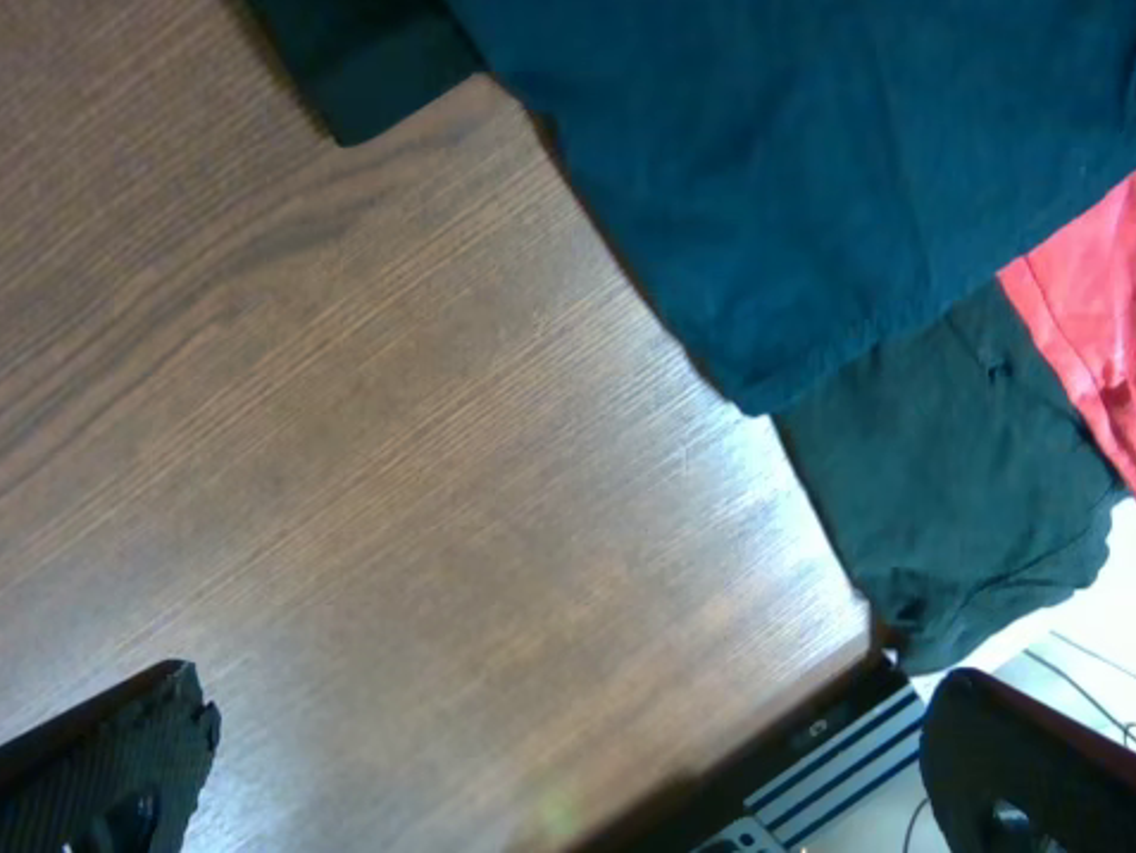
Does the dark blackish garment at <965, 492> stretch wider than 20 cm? Nope.
